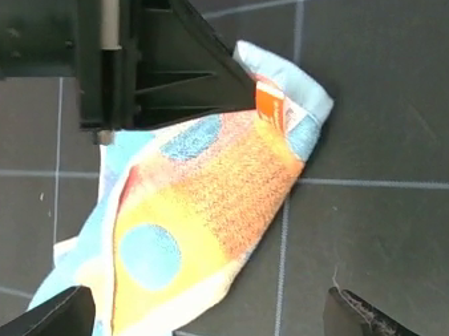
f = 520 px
gripper advance to level with the towel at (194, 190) (inches) = 6
L/R of the towel w.r.t. gripper = left
